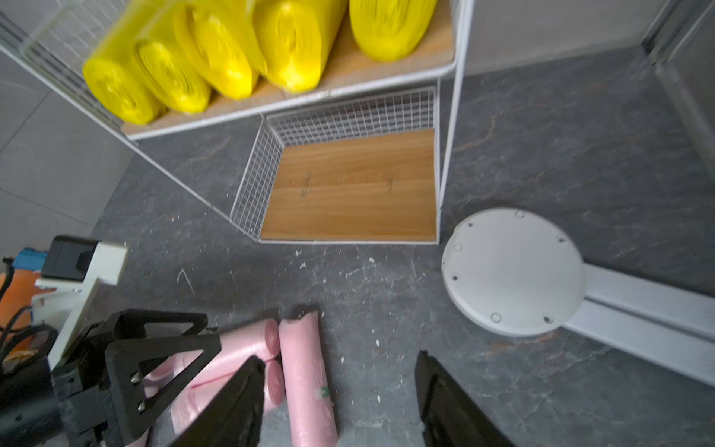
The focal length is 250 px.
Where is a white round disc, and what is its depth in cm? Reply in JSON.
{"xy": [512, 263], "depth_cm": 25.7}
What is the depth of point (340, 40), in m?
0.176
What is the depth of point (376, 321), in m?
0.326
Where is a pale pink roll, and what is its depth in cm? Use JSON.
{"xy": [314, 432], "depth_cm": 25.8}
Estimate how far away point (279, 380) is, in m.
0.313
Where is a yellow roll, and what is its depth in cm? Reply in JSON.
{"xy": [388, 24], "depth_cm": 14.4}
